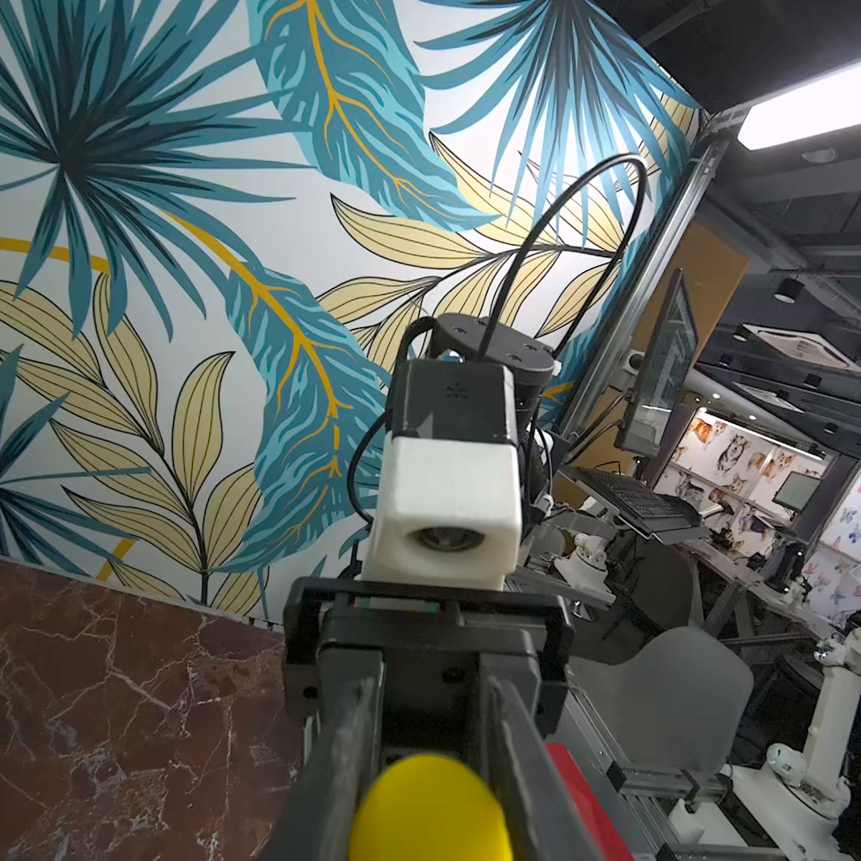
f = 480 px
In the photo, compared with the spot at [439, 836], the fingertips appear higher.
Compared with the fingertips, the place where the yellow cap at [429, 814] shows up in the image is lower.
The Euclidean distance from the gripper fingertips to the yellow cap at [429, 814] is 2.7 centimeters.
